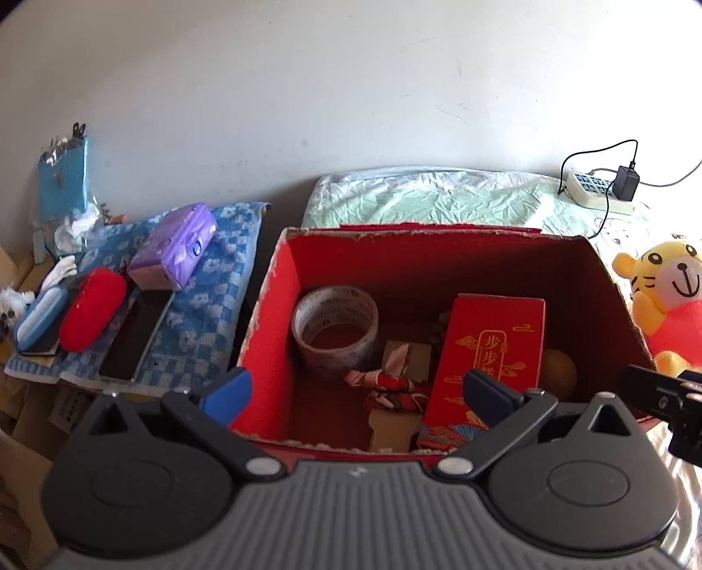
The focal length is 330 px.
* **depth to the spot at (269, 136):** 22.8 inches
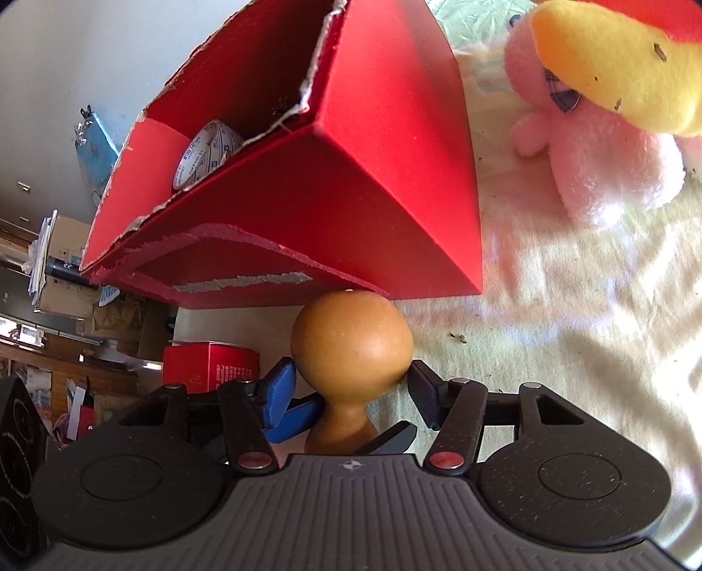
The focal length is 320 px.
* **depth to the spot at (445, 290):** 6.0 inches
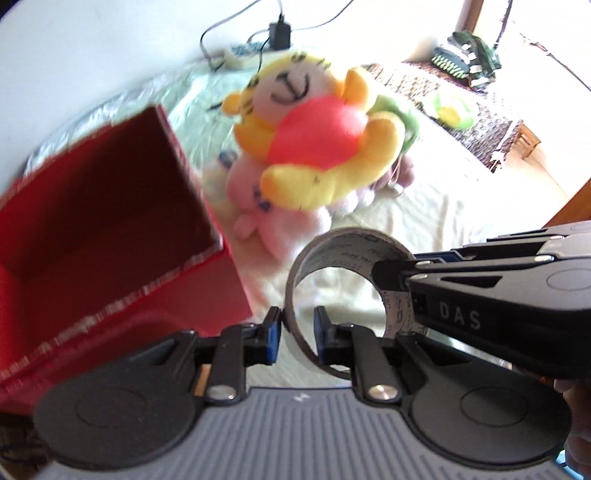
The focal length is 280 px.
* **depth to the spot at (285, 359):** 9.3 inches
